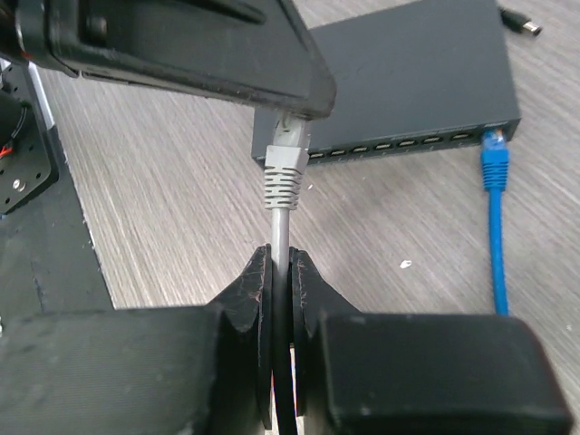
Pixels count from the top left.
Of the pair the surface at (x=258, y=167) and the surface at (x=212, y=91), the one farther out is the surface at (x=258, y=167).
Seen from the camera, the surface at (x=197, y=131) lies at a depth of 29 centimetres.
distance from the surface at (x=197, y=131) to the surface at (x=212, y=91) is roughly 20 centimetres
